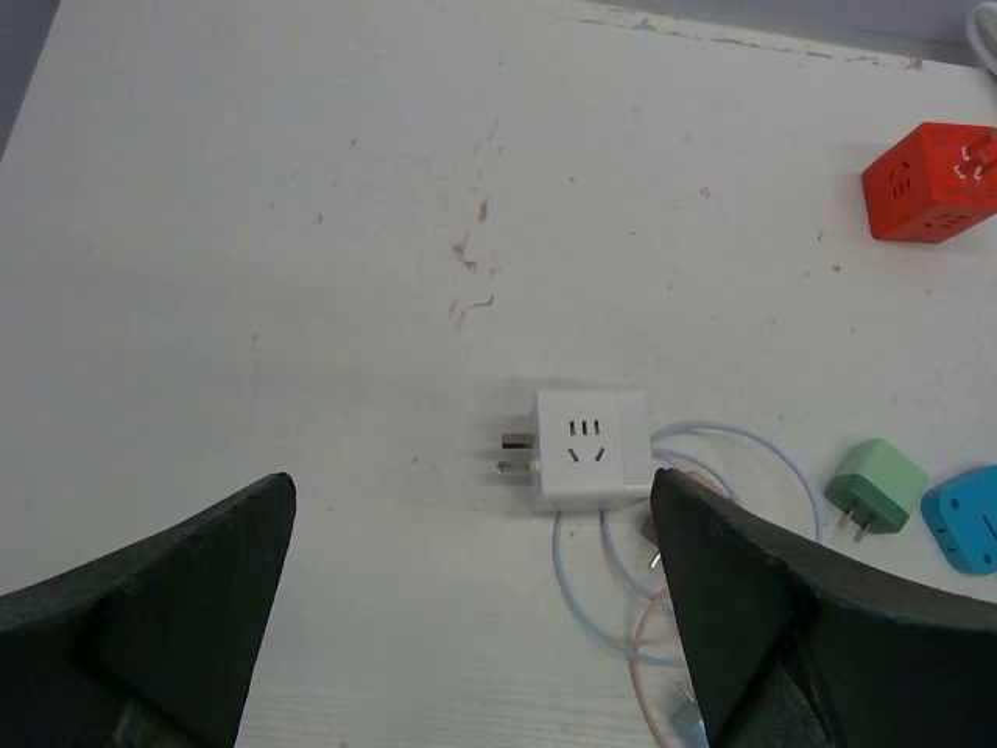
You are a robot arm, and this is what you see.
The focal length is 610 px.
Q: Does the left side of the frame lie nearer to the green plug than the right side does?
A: No.
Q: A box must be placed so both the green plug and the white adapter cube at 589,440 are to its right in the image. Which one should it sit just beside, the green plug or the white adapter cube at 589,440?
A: The white adapter cube.
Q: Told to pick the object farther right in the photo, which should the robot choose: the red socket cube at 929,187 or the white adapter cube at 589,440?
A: The red socket cube.
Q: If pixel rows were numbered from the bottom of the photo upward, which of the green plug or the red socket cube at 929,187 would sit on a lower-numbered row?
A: The green plug.
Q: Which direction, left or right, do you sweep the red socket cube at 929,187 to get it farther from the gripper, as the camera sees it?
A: Right.
